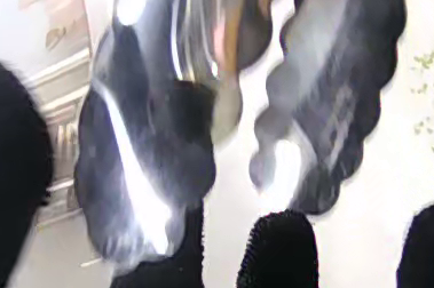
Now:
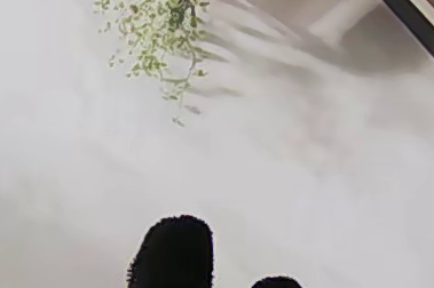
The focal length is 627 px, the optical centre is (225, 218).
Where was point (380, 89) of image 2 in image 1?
out of view
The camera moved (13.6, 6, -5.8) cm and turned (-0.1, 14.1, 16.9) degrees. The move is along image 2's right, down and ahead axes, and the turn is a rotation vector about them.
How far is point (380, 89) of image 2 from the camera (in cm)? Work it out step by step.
In image 1: out of view, so can't triangulate
Estimated depth ≈ 62.9 cm
